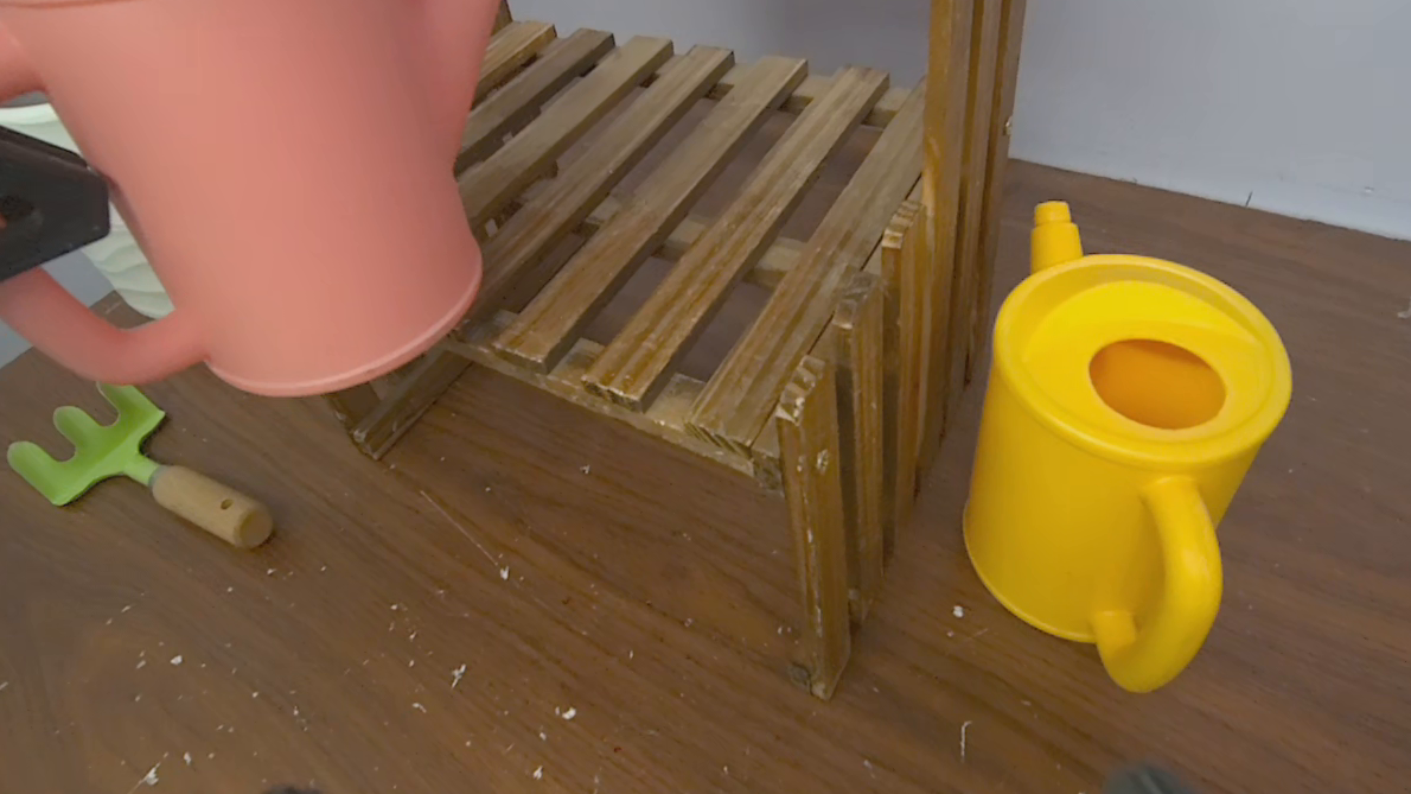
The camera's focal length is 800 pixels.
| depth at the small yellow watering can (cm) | 28.9 |
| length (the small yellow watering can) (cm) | 14.3 |
